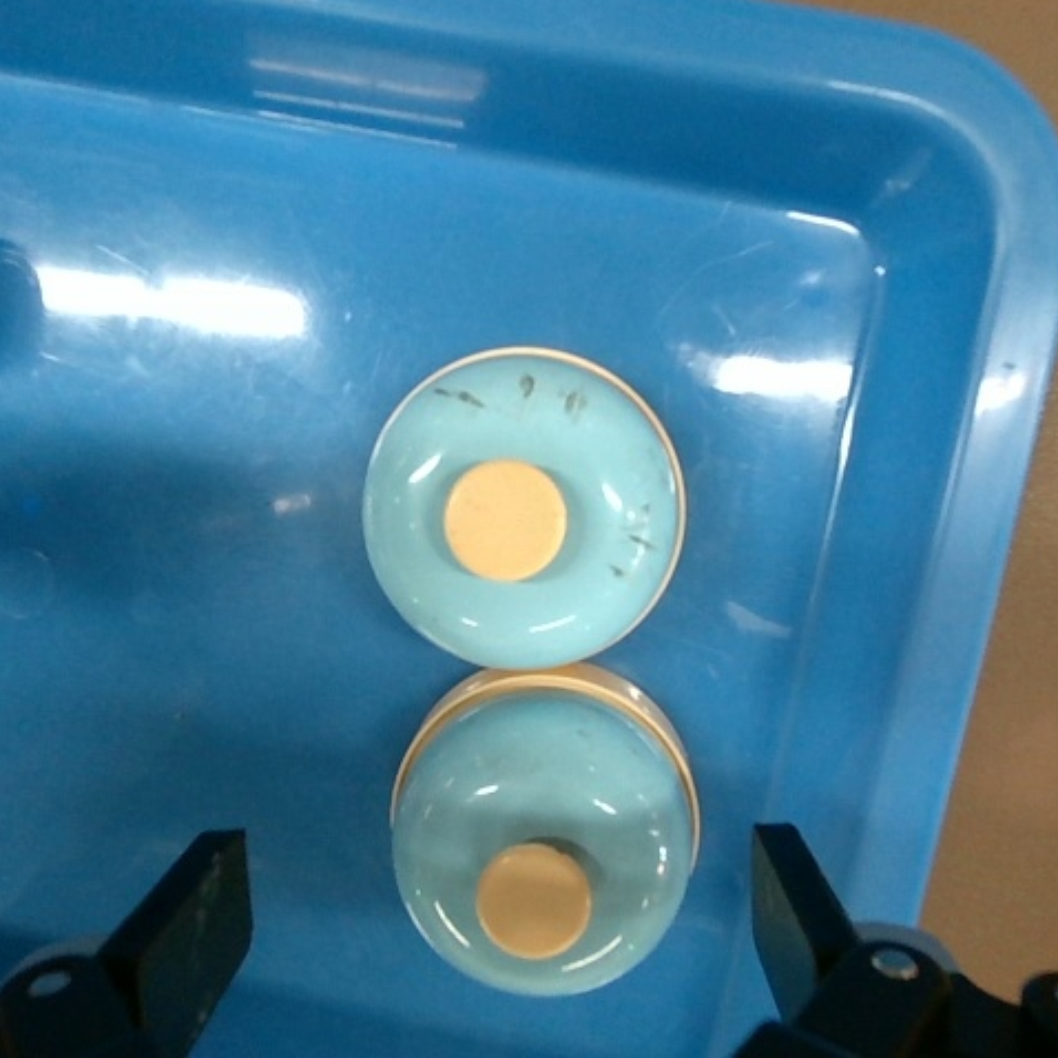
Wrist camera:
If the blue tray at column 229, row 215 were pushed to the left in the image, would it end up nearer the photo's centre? No.
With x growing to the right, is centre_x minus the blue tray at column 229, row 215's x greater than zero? Yes.
